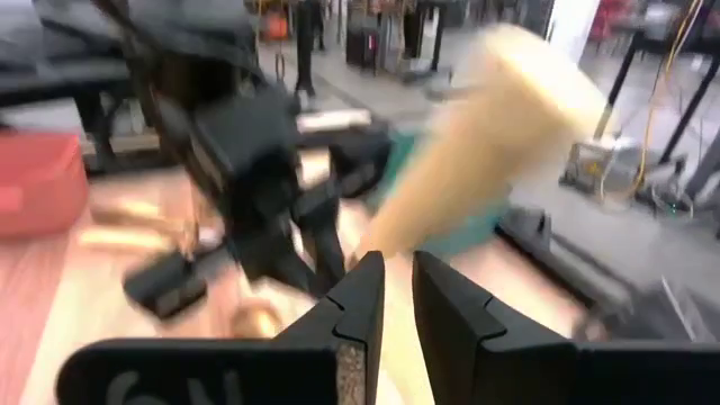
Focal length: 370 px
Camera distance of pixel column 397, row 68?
4715mm.
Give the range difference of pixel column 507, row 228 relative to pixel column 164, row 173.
-109mm.
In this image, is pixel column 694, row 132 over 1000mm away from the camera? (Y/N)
Y.
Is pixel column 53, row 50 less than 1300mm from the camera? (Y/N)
Y.
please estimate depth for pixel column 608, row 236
2036mm.
